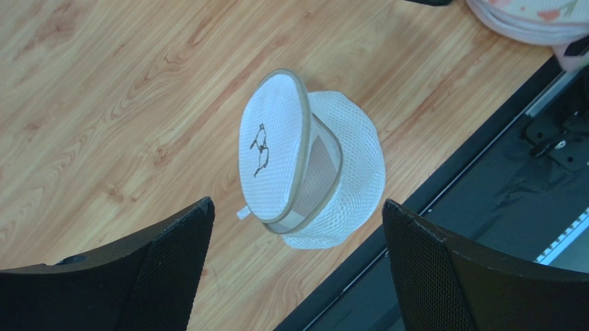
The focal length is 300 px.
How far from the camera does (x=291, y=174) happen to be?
262mm

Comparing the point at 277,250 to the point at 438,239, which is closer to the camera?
the point at 438,239

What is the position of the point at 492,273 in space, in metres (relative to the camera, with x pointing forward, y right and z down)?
(0.064, 0.042, 0.023)

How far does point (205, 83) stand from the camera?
41.5 centimetres

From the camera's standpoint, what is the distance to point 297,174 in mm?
257

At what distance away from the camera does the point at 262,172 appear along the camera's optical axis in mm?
310

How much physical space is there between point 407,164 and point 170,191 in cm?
31.3

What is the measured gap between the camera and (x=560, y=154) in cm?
33.0

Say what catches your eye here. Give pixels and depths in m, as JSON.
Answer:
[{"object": "laundry bag", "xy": [345, 165], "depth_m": 0.282}]

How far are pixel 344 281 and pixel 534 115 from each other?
0.30 m

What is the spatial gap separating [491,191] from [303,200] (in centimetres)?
23.4

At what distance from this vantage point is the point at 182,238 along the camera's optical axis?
0.11 m

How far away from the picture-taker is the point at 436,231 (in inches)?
3.98

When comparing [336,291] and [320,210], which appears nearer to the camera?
[320,210]

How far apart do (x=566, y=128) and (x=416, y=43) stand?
193 millimetres

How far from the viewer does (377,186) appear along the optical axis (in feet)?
1.09

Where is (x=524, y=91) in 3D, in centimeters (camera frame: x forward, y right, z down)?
(35.2, 26.9, -9.1)

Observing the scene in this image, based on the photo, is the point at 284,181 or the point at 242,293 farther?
the point at 242,293
